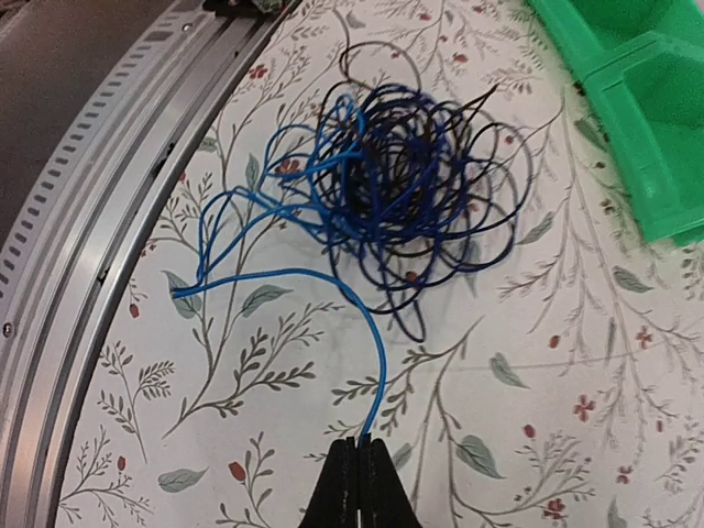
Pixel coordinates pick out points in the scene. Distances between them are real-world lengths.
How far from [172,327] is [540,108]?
27.8 centimetres

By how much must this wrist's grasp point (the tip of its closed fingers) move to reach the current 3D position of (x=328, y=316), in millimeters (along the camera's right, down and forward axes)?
(-14, -25, 93)

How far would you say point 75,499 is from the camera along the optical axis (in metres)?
0.148

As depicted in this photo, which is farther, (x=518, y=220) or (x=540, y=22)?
(x=540, y=22)

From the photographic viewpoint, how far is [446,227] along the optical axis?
19.6cm

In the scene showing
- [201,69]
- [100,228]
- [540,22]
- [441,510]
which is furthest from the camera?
[540,22]

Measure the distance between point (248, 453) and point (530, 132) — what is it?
0.257m

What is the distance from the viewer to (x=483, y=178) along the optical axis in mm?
211

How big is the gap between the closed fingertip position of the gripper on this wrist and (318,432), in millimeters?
82

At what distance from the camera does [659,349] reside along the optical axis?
0.176 metres

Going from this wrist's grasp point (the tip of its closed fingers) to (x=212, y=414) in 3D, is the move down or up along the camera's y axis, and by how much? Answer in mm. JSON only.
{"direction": "down", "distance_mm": 25}

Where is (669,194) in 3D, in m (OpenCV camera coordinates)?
(0.182, -0.039, 0.161)

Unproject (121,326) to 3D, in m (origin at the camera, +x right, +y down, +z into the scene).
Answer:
(-0.132, 0.037, 0.183)

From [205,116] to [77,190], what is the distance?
0.107 m

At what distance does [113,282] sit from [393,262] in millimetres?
163

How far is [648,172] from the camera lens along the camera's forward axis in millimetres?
172

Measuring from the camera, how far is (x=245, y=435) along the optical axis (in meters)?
0.167

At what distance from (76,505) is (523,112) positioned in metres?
0.386

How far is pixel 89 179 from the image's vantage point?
21.3 centimetres

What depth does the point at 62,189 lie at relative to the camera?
0.212 metres

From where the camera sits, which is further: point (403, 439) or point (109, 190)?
point (109, 190)

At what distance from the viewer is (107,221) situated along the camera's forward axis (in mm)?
204

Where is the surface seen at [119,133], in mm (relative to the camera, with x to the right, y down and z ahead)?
(-170, -93, 225)

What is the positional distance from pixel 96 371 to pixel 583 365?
0.275 meters

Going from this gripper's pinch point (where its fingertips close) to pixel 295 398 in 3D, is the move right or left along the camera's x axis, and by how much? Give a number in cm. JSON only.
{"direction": "left", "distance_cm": 3.0}

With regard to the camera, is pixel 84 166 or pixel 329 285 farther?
pixel 84 166

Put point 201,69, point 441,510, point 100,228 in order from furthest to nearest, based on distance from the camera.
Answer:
point 201,69 → point 100,228 → point 441,510
